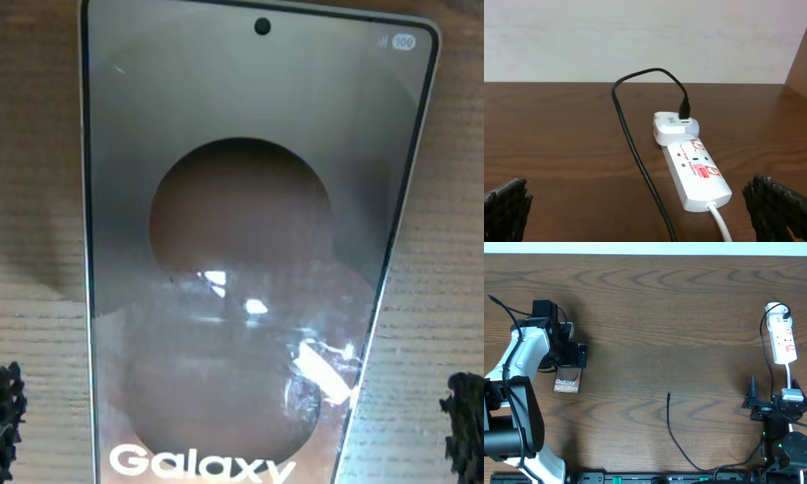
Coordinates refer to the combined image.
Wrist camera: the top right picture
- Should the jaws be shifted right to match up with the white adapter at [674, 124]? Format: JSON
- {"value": true}
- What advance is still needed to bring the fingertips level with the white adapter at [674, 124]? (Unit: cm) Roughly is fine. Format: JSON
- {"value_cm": 24}
